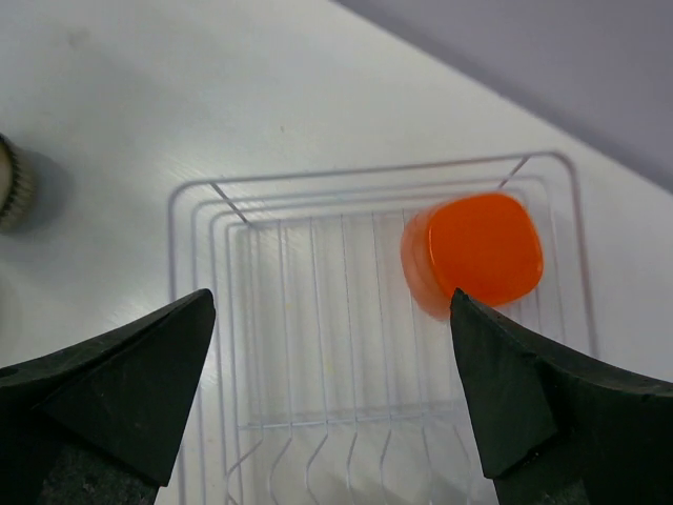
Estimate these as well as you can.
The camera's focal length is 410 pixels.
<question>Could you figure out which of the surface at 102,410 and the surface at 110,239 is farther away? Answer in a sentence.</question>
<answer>As for the surface at 102,410 and the surface at 110,239, the farther away is the surface at 110,239.</answer>
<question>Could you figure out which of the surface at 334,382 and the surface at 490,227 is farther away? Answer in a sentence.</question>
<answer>As for the surface at 334,382 and the surface at 490,227, the farther away is the surface at 334,382.</answer>
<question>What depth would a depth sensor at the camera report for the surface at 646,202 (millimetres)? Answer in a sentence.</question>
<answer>The surface at 646,202 has a depth from the camera of 412mm.</answer>
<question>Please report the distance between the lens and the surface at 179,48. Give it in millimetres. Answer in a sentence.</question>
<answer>The range from the camera to the surface at 179,48 is 434mm.</answer>
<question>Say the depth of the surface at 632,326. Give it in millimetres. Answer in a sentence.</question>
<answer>As far as I can tell, the surface at 632,326 is 401mm from the camera.</answer>
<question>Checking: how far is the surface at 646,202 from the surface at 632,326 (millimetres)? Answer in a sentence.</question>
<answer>The segment joining the surface at 646,202 and the surface at 632,326 has a length of 125mm.</answer>
